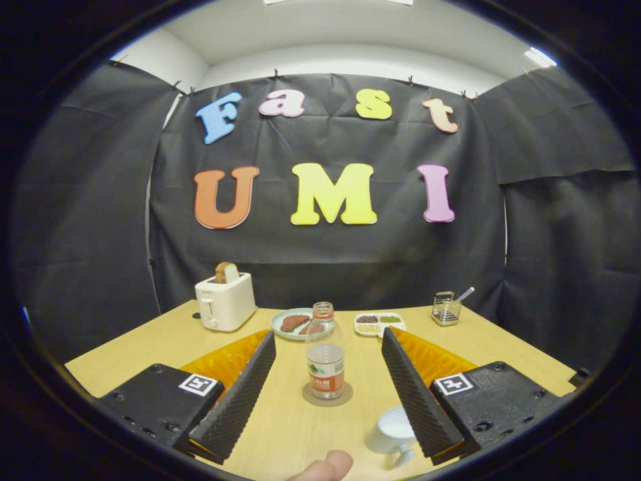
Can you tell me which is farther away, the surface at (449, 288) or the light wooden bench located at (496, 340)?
the surface at (449, 288)
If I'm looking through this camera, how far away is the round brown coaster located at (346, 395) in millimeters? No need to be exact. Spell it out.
three hundred millimetres
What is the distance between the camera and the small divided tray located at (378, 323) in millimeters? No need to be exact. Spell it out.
six hundred seven millimetres
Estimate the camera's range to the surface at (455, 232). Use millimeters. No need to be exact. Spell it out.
eight hundred sixty-three millimetres
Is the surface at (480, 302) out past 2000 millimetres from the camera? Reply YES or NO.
NO
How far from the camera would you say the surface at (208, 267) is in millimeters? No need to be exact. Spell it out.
eight hundred thirty-six millimetres
